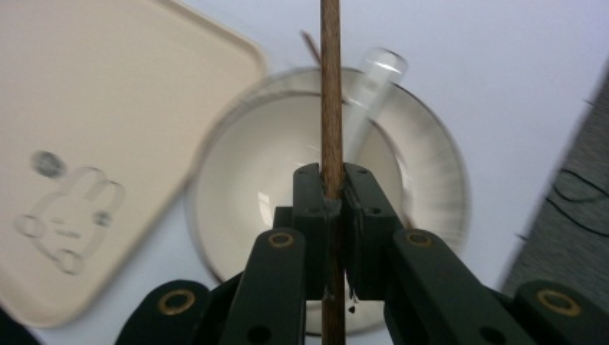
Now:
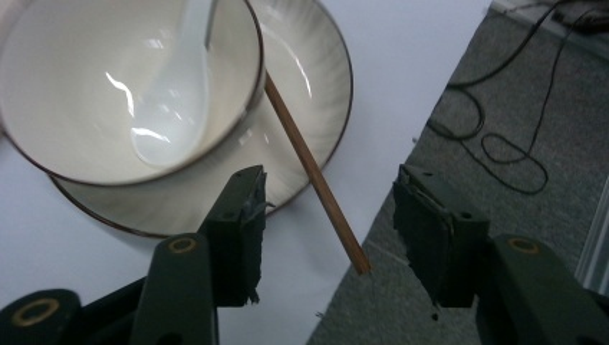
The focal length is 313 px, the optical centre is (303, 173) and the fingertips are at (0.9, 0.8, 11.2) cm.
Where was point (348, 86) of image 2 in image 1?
[461, 193]
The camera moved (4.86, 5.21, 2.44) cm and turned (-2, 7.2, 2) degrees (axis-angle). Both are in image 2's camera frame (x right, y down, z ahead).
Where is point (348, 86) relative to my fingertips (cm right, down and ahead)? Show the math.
Match in image 1: (461, 193)
Lens distortion: small
Without the rotation = (461, 193) rotated by (2, -7.2, -2) degrees = (415, 177)
Parallax in y = 177 - 86 = 91 px
Pixels from centre = 177 - 173 = 4 px
Depth = (focal length · move down - pixels from centre · move ahead) / parallax = (313 · 5.21 - 4 · 2.44) / 91 = (1630.73 - 9.76) / 91 = 1620.97 / 91 = 17.8 cm
Right of the camera = (x - centre x) · depth / focal length = (348 - 303) · 17.8 / 313 = 2.6 cm
Down from the camera = (y - centre y) · depth / focal length = (86 - 173) · 17.8 / 313 = -4.9 cm
Offset = (right, down, depth) - fingertips = (2.6, -4.9, 17.8) - (0.9, 0.8, 11.2) = (1.7, -5.7, 6.6) cm
Would the fingertips close on that exact spot? no
